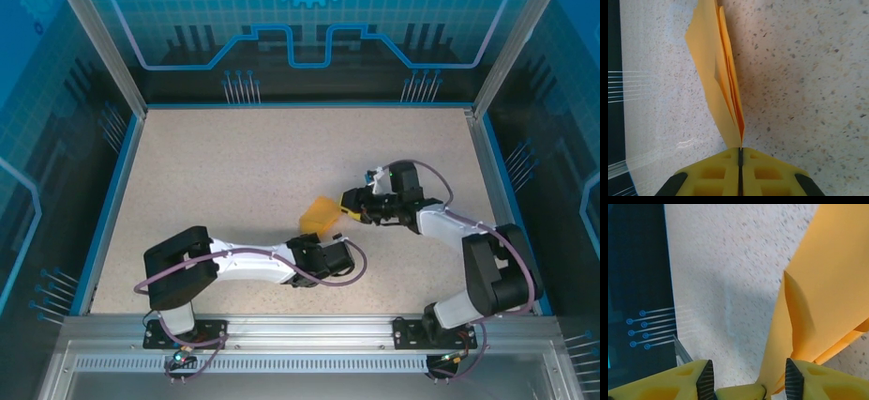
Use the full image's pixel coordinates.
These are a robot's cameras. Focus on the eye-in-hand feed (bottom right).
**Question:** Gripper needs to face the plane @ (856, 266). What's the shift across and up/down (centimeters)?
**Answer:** 7.0 centimetres right, 1.2 centimetres up

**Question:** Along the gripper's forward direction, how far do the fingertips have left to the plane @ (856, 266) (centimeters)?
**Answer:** 7.6 centimetres

